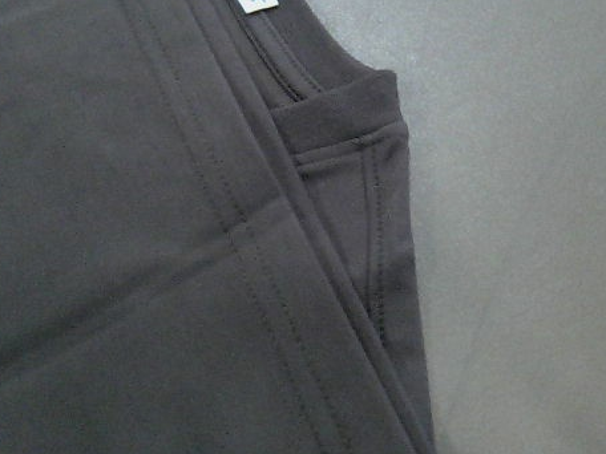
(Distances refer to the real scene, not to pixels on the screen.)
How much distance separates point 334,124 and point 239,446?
0.319ft

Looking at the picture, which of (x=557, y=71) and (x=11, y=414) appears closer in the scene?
(x=11, y=414)

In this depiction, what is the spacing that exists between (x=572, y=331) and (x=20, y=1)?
21.2 cm

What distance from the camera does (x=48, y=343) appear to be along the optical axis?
0.176 m

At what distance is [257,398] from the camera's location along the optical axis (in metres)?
0.165

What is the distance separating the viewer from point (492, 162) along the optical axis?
0.184 m

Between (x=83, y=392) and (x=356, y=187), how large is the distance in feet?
0.316

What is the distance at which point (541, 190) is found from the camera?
7.07 inches

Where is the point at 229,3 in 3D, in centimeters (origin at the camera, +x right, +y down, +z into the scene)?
(-2.5, -7.7, 21.2)

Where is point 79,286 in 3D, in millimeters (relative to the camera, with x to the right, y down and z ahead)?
(-65, 17, 181)

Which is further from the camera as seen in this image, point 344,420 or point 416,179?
point 416,179

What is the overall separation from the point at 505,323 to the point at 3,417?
0.459 ft

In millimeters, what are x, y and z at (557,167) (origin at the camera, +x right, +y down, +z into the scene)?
(76, -18, 182)

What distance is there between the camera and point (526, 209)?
17.8cm

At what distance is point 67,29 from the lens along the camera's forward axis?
21.4 cm

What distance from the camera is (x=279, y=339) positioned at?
170mm

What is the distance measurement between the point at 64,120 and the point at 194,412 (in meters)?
0.104

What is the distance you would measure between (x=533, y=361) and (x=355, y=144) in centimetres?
8.1

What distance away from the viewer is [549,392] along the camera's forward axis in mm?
159

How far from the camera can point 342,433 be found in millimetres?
159

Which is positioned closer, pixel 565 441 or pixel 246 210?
pixel 565 441
